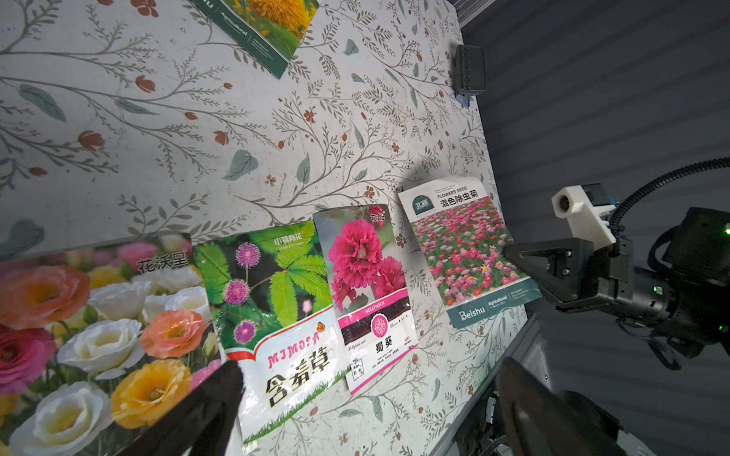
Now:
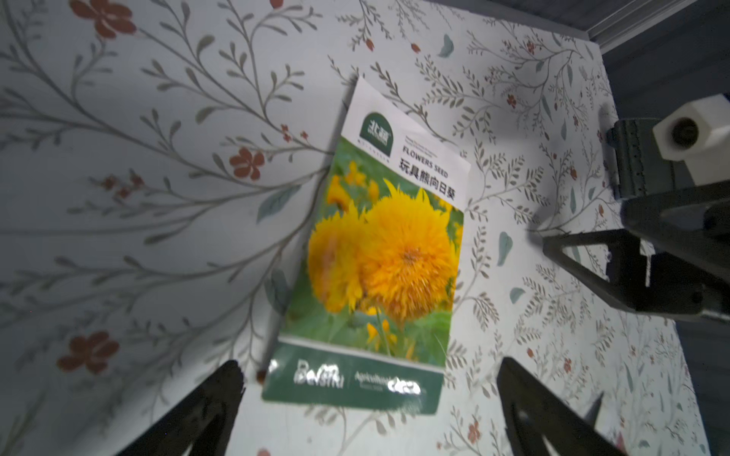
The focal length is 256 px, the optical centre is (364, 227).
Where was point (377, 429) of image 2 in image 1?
[234, 54]
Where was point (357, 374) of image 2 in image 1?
[223, 16]
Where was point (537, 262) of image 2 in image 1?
[378, 77]
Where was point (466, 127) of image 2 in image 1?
out of view
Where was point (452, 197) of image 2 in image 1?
out of view
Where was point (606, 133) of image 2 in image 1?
[453, 58]
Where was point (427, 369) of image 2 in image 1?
[276, 53]
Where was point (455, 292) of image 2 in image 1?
[306, 39]
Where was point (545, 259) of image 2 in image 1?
[385, 81]
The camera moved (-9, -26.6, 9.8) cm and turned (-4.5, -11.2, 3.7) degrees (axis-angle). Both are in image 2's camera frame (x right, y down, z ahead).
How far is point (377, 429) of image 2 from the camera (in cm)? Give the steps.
Match in image 1: (234, 54)
Lens distortion: small, but non-square pixels can throw off triangulation
Depth by eye ≈ 14.3 cm
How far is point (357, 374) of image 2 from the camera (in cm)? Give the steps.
Match in image 1: (223, 16)
Lens distortion: small, but non-square pixels can throw off triangulation
Depth by eye ≈ 14.0 cm
